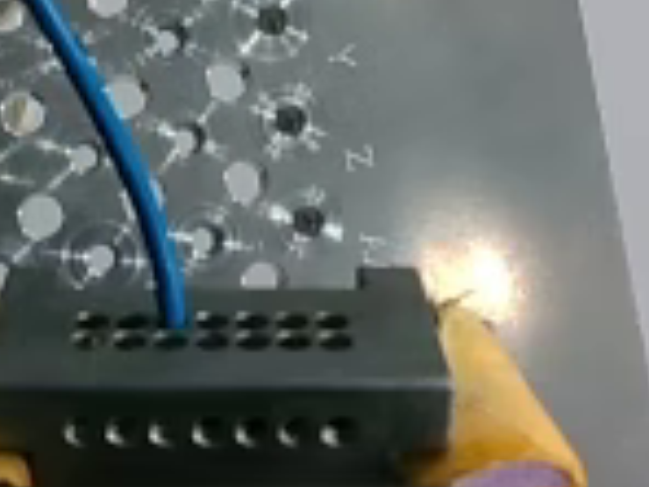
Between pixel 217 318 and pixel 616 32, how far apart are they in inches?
7.03

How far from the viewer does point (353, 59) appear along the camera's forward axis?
0.259m

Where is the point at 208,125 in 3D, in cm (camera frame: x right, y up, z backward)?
(-2.2, 2.3, -25.3)

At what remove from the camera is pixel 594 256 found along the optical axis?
10.57 inches

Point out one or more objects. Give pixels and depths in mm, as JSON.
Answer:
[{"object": "black connector", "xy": [212, 379], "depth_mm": 110}]

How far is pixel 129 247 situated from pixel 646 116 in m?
0.111

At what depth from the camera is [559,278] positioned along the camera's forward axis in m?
0.267

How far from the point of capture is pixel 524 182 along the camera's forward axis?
265 mm

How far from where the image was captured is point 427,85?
262 mm

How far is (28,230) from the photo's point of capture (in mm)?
245

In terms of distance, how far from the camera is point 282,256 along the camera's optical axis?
25.5 centimetres

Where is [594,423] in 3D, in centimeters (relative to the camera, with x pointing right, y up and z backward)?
(5.2, -3.5, -26.8)

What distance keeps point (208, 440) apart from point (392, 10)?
0.535 ft

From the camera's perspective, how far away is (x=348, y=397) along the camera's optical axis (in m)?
0.111

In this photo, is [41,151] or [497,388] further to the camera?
[41,151]

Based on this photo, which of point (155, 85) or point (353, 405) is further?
point (155, 85)

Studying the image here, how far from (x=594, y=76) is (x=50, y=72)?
0.111 metres
